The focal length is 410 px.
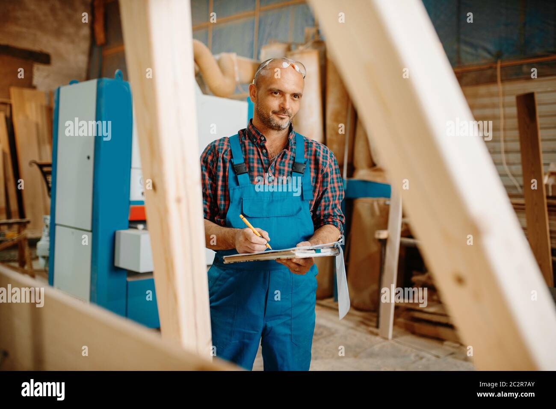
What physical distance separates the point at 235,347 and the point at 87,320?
3.61 feet

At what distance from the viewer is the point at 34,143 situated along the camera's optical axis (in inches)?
290

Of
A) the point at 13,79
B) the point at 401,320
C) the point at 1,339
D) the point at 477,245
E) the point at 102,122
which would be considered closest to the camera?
the point at 477,245

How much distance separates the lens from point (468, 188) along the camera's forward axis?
0.41 metres

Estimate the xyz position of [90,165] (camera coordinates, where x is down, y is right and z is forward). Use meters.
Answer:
(-0.28, -1.32, 2.91)

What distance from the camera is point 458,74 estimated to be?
4.63 m

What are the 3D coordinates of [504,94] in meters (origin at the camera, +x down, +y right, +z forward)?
(-1.16, 2.38, 4.35)

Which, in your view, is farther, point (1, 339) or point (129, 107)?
point (129, 107)

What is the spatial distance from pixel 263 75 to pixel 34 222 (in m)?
6.98

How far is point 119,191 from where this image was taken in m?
2.95

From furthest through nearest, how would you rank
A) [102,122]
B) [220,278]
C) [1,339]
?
1. [102,122]
2. [220,278]
3. [1,339]

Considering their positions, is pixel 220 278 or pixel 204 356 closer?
pixel 204 356

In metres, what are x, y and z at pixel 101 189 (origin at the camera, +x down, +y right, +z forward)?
(-0.11, -1.22, 2.85)

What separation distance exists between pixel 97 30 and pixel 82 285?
7.88 meters

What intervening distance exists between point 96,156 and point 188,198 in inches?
94.3

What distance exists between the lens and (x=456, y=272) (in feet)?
1.44

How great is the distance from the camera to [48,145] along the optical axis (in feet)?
24.9

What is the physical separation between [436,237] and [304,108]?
14.4ft

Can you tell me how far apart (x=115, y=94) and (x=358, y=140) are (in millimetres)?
2685

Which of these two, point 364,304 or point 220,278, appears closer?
point 220,278

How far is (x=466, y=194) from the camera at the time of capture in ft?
1.35

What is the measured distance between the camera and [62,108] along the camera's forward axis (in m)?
3.20

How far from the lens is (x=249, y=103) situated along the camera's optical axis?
11.4ft
